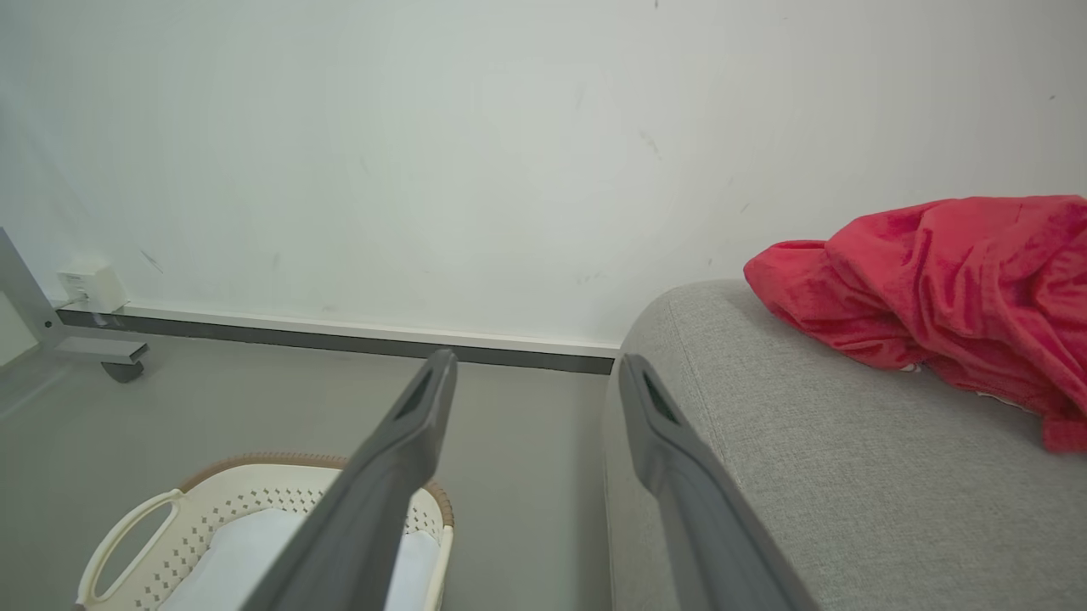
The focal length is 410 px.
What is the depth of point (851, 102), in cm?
52.8
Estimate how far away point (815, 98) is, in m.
0.53
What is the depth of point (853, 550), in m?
0.19
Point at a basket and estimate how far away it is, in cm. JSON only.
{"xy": [255, 482], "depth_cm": 46.7}
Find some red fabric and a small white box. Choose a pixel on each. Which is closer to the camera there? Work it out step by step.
Red fabric: at (941, 285), depth: about 23.2 cm
Small white box: at (88, 281), depth: about 75.7 cm
Depths: 23.2 < 75.7
Closer: red fabric
